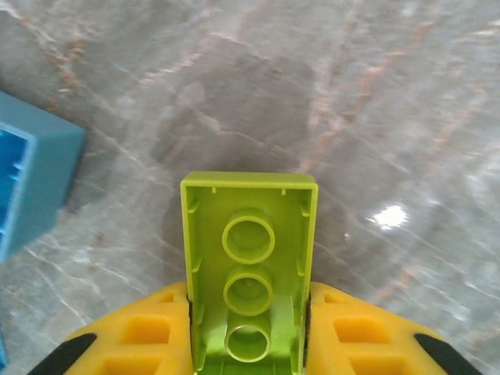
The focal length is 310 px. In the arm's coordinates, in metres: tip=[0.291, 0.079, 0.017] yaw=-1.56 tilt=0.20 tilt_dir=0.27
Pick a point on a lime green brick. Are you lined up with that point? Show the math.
Lime green brick: pixel (248, 223)
Where the gripper would land: (254, 299)
Offset right in the image: about -0.002 m
Offset up in the image: about 0.028 m
Image right, in the arm's axes = (cos(yaw), sin(yaw)) = (cos(-1.56), sin(-1.56)) = (0.011, -1.000)
Image up, in the arm's axes = (-sin(yaw), cos(yaw)) = (1.000, 0.011)
Move = offset right * image right + offset up * image up = -0.002 * (0.011, -1.000) + 0.028 * (1.000, 0.011) = (0.028, 0.002) m
New position = tip + move = (0.291, 0.079) + (0.028, 0.002) = (0.319, 0.081) m
Distance to move = sqrt(0.028^2 + 0.002^2) = 0.028 m
Lined up (within 0.02 m)? 0.028 >= 0.02, so no
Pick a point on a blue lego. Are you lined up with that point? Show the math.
Blue lego: pixel (41, 144)
Where the gripper would land: (254, 299)
Offset right in the image: about -0.044 m
Offset up in the image: about 0.050 m
Image right, in the arm's axes = (cos(yaw), sin(yaw)) = (cos(-1.56), sin(-1.56)) = (0.011, -1.000)
Image up, in the arm's axes = (-sin(yaw), cos(yaw)) = (1.000, 0.011)
Move = offset right * image right + offset up * image up = -0.044 * (0.011, -1.000) + 0.050 * (1.000, 0.011) = (0.050, 0.045) m
New position = tip + move = (0.291, 0.079) + (0.050, 0.045) = (0.341, 0.124) m
Distance to move = sqrt(0.050^2 + 0.045^2) = 0.067 m
Lined up (within 0.02 m)? 0.067 >= 0.02, so no
